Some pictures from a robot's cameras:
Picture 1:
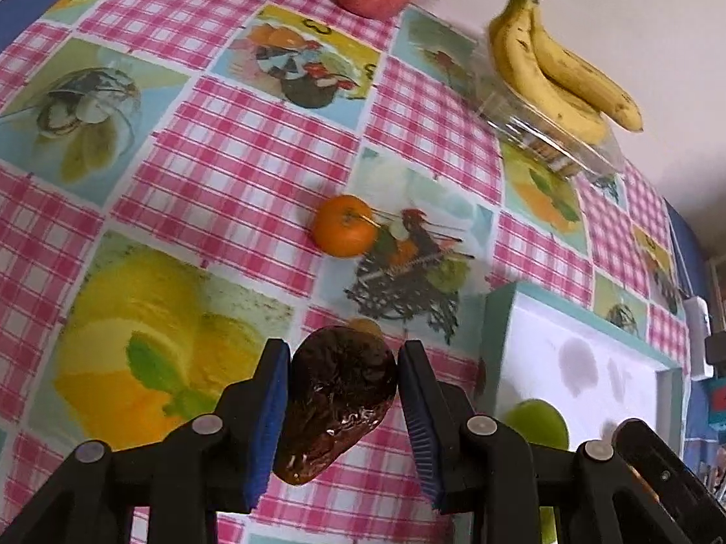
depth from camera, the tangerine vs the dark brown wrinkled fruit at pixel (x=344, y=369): farther
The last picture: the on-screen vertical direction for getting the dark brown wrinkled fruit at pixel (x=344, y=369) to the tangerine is up
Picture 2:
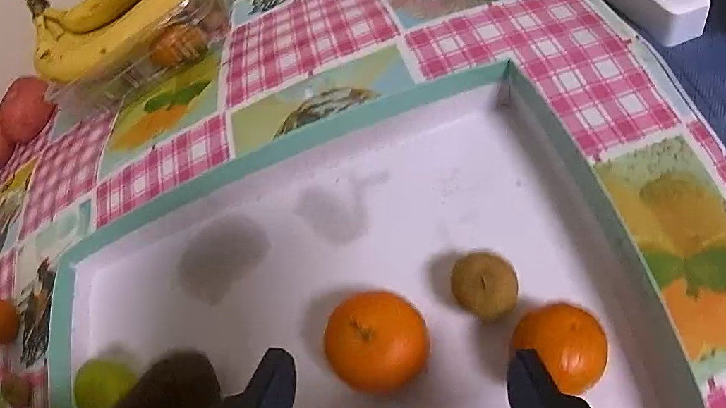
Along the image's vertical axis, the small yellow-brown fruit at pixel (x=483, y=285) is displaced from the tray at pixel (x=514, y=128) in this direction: down.
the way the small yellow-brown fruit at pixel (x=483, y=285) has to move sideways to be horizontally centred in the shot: left.
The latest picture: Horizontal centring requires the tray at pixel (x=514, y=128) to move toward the left.
